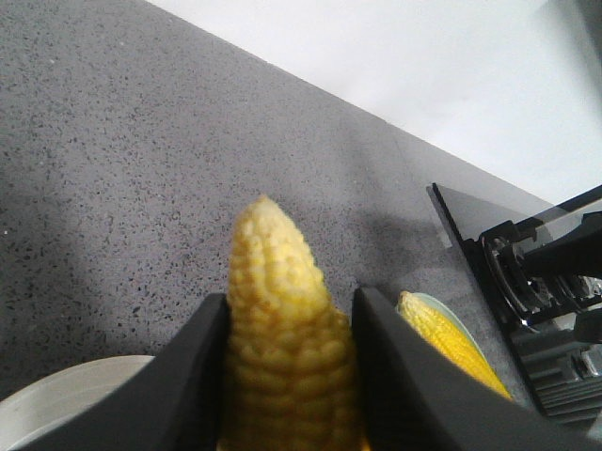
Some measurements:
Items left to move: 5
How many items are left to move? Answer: There are 5 items left to move.
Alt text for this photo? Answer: A gripper holds a yellow corn cob over a grey surface, with a pale dish below and another yellow item in a dish to the right.
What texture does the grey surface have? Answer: Fine speckles
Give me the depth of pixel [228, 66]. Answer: Looks like 455mm.
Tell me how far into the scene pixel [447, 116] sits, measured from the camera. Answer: Depth: 777mm.
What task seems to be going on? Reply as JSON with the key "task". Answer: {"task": "moving a corn cob to or from a plate"}
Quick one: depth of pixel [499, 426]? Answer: Pixel [499, 426] sits about 61mm away.
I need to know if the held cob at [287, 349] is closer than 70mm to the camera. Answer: No.
